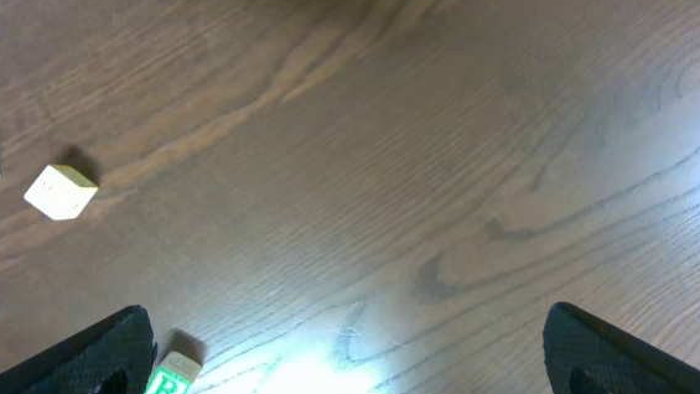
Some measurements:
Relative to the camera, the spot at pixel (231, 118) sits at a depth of 33.3 cm.
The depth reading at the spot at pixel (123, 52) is 32.4 cm.
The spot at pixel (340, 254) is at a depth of 34.3 cm.
